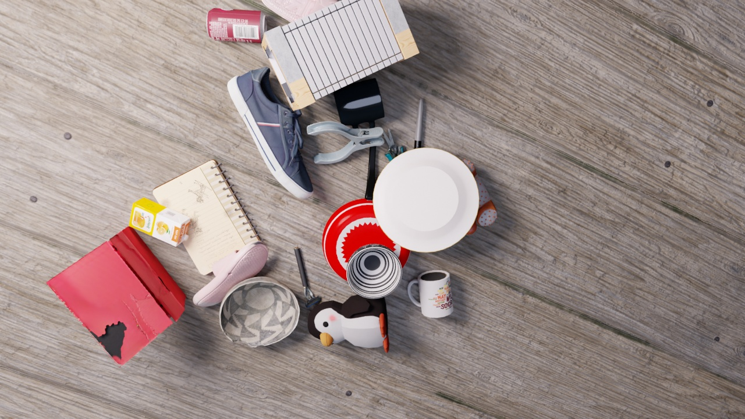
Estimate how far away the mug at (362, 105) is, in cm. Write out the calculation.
Edges: (360, 80), (373, 126)
Actual span parallel to the image plane: about 10.3 cm
Span in pixels = sqrt((373 - 360)^2 + (126 - 80)^2) = 48 px
Focal length: about 530 px
Depth = focal length * actual span / span in pixels = 530 * 10.3 / 48 = 113.7 cm
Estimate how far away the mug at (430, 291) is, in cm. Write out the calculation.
Edges: (430, 270), (430, 317)
Actual span parallel to the image plane: about 11.3 cm
Span in pixels = 317 - 270 = 47 px
Depth = focal length * actual span / span in pixels = 530 * 11.3 / 47 = 127.4 cm
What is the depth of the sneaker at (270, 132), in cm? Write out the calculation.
Edges: (246, 72), (311, 195)
Actual span parallel to the image plane: about 29.5 cm
Span in pixels = sqrt((311 - 246)^2 + (195 - 72)^2) = 139 px
Depth = focal length * actual span / span in pixels = 530 * 29.5 / 139 = 112.5 cm
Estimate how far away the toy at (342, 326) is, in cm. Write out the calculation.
Edges: (308, 317), (388, 325)
Actual span parallel to the image plane: about 18.7 cm
Span in pixels = sqrt((388 - 308)^2 + (325 - 317)^2) = 80 px
Depth = focal length * actual span / span in pixels = 530 * 18.7 / 80 = 123.9 cm
